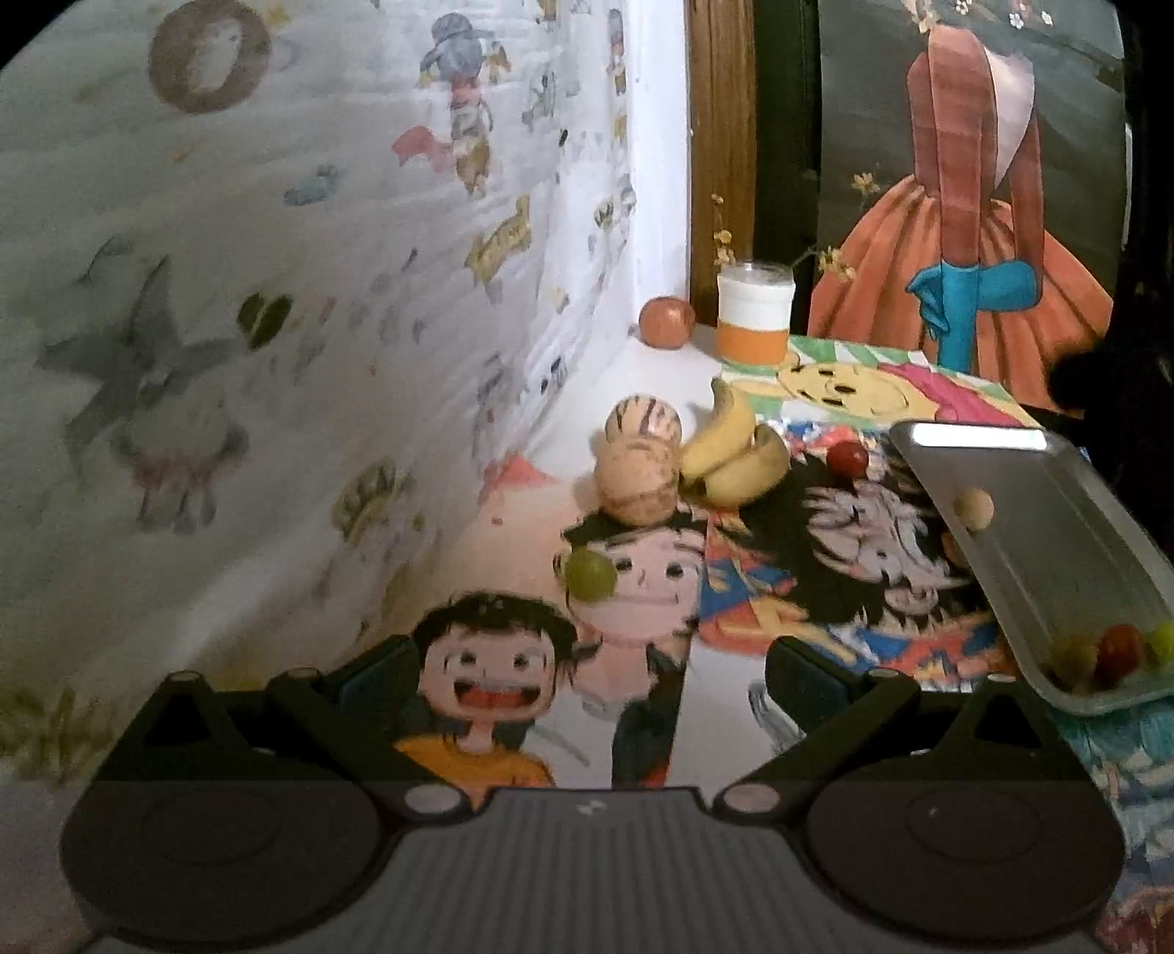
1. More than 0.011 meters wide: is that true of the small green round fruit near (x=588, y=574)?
yes
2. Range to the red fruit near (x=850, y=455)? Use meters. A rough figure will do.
0.35 meters
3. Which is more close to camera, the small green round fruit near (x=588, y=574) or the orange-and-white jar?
the small green round fruit
